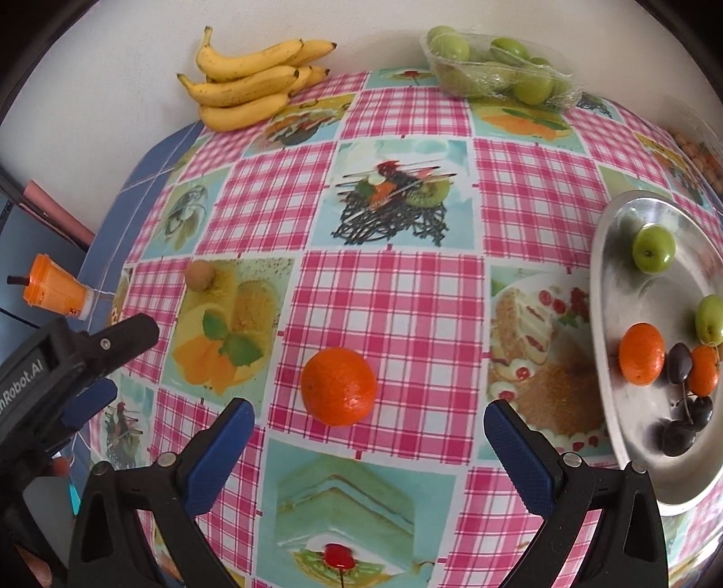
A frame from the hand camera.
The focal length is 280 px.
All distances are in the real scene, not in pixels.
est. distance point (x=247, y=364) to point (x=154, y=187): 39 centimeters.
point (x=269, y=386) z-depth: 17 centimeters.
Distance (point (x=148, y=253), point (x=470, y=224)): 35 centimeters.
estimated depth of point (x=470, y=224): 17 centimeters.
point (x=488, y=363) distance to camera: 14 centimeters.
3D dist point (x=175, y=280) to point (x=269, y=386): 16 centimeters.
